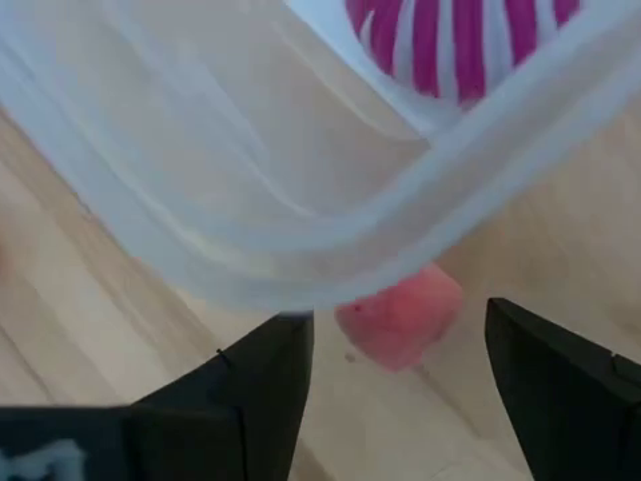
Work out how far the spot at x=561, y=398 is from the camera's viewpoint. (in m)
I'd estimate 0.068 m.

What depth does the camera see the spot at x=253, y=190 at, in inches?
Estimated at 5.4 in.

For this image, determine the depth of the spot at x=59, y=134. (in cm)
It's about 16.3 cm away.

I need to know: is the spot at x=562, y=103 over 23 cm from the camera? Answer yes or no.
No

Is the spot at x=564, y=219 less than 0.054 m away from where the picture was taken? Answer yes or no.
No

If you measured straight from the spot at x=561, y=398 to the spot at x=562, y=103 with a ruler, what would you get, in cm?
That's roughly 7.5 cm.

